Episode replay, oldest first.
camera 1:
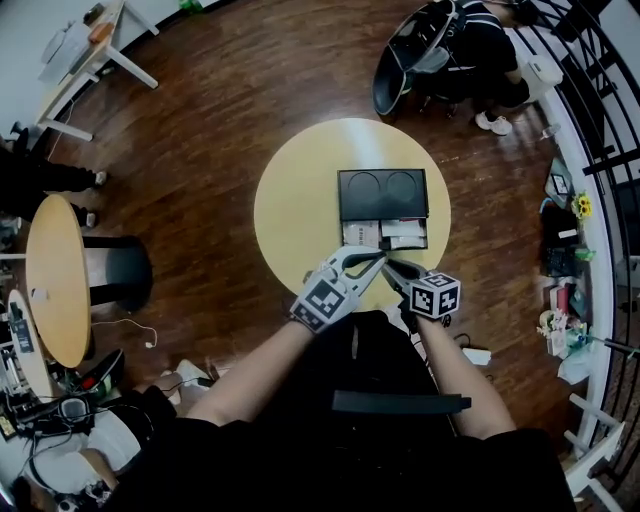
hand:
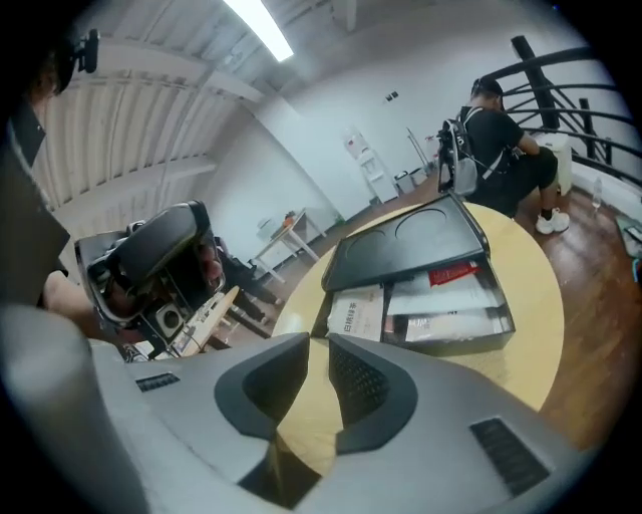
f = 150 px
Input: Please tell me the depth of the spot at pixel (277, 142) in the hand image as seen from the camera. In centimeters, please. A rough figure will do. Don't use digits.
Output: Three hundred thirty-one centimetres.
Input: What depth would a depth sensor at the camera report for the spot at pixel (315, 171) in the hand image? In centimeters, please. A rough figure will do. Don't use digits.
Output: Three hundred forty-nine centimetres.
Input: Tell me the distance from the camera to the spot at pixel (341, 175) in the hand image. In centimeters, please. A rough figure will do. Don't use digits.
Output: Three hundred fifty centimetres.
